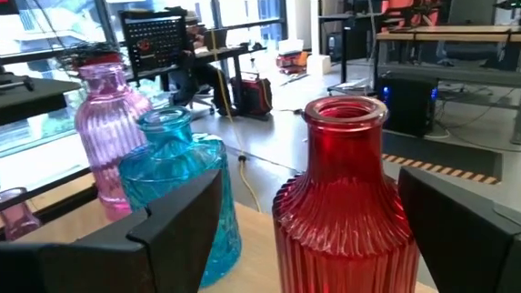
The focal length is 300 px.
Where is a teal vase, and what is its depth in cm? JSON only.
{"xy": [181, 153], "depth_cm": 17.0}
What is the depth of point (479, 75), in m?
2.45
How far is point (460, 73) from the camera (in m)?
2.54
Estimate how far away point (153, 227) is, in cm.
6.3
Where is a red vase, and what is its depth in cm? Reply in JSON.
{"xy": [348, 251], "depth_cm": 9.4}
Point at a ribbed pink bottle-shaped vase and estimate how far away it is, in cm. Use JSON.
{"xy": [115, 106], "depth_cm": 22.9}
